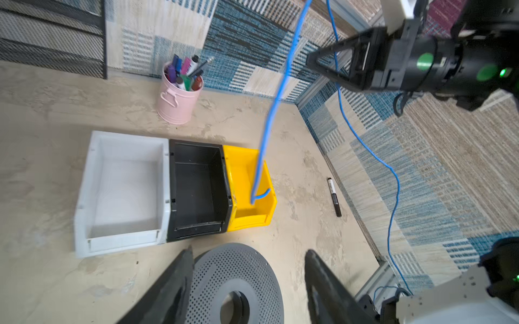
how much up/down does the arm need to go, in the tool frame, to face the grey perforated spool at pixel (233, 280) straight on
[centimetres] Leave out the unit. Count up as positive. -24.1
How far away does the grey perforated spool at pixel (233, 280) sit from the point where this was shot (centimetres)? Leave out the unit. 32.2
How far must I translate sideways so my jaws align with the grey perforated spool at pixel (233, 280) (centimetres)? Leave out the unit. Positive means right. -2.6
